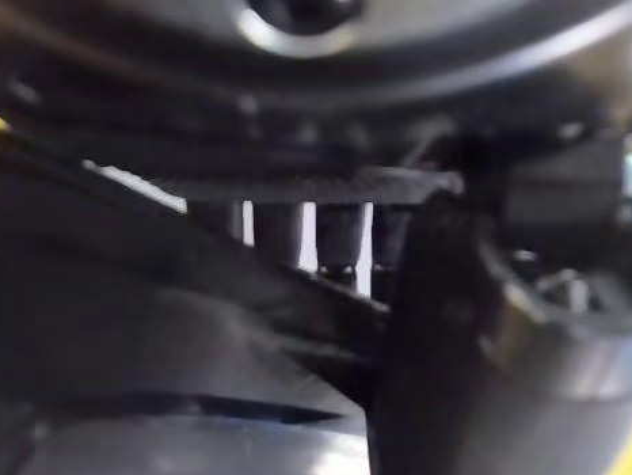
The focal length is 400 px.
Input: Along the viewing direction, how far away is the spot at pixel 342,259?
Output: ~0.123 m
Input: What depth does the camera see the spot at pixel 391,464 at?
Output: ~0.063 m
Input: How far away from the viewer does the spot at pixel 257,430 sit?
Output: ~0.077 m
